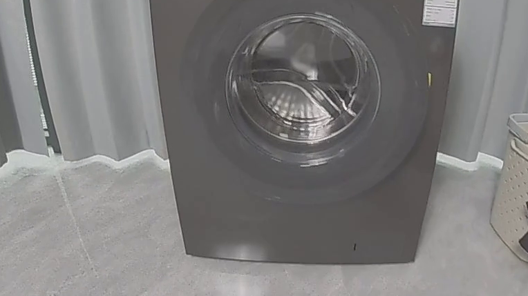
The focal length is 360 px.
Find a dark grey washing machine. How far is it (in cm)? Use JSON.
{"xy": [305, 12], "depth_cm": 61.2}
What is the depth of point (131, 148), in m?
1.364
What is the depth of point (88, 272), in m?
0.823
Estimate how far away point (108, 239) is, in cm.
95.2
